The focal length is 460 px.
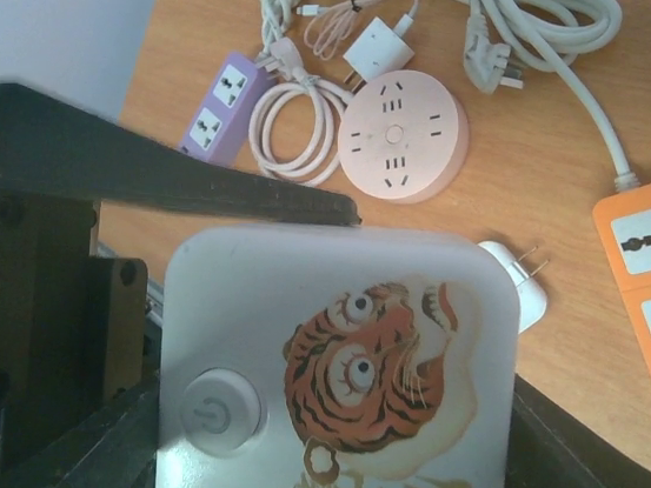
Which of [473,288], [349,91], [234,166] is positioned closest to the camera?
[473,288]

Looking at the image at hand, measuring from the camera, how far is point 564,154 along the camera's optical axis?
313 mm

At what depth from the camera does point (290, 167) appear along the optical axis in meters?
0.42

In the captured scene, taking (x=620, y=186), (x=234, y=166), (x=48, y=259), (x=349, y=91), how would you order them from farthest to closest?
1. (x=234, y=166)
2. (x=349, y=91)
3. (x=620, y=186)
4. (x=48, y=259)

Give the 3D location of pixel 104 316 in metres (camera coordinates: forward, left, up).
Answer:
(0.139, 0.066, -0.022)

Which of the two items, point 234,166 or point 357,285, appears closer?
point 357,285

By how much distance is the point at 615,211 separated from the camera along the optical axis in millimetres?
270

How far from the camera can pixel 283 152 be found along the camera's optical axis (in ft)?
1.46

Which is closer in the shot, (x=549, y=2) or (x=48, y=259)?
(x=48, y=259)

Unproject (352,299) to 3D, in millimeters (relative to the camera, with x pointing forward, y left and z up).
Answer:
(71, -4, -8)

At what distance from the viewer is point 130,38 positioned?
60.9 cm

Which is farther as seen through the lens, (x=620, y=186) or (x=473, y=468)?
(x=620, y=186)

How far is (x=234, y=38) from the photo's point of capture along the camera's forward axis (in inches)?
19.19

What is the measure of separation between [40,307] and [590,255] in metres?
0.31

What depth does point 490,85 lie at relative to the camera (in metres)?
0.32

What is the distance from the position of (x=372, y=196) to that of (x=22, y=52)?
448 mm

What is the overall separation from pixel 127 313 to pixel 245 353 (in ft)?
0.29

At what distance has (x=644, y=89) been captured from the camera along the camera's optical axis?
11.38 inches

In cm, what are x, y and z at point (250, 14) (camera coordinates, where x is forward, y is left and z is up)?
(47.8, 7.9, 24.1)

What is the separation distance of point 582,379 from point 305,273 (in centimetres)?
29.8

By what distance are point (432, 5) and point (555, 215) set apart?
196 millimetres

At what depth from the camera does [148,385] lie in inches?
3.08

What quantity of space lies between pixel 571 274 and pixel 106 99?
1.963 ft
